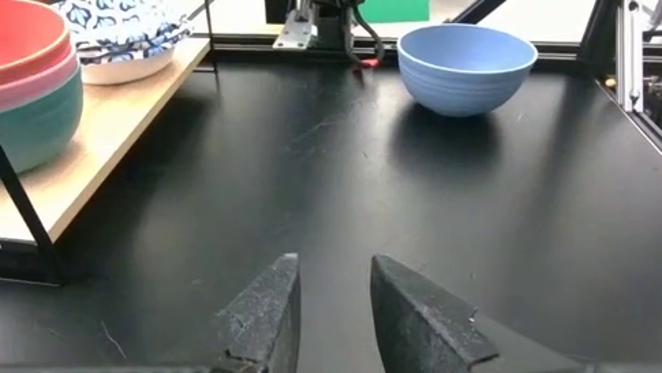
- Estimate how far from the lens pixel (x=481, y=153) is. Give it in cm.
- 47 centimeters
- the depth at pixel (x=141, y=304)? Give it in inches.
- 12 inches
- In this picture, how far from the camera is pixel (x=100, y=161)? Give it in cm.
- 36 centimeters
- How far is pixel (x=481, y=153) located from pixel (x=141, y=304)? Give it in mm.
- 352 millimeters
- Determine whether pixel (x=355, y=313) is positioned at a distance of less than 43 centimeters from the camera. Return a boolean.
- true
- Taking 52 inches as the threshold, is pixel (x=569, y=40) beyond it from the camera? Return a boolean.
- false
